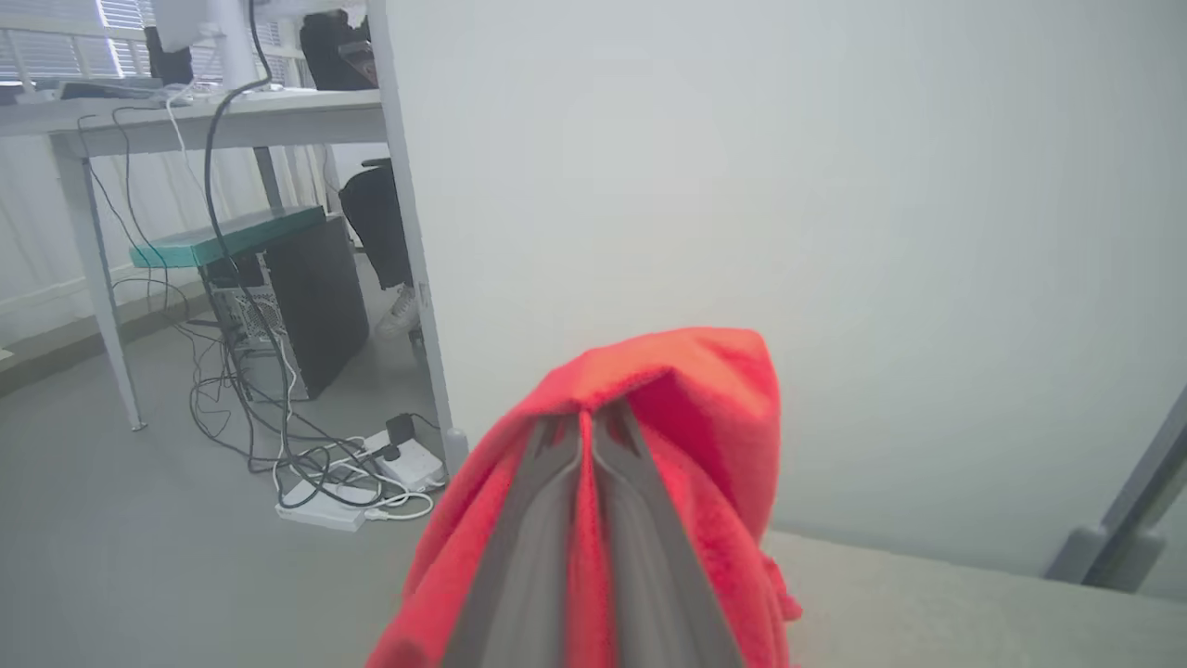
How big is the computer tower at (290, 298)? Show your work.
Real size ≈ 45.1 cm
Endpoints: (269, 241), (324, 388)
Size in the image = √((324 − 269)² + (388 − 241)²) = 157 px
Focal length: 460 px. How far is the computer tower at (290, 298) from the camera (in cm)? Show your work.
Distance = focal length × real size ÷ size in the image = 460 × 45.1 ÷ 157 = 132.1 cm
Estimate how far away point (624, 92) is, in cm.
49.9
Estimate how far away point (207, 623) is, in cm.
69.2
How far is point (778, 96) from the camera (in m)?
0.467
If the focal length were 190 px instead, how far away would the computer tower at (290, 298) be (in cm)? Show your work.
Distance = focal length × real size ÷ size in the image = 190 × 45.1 ÷ 157 = 54.6 cm
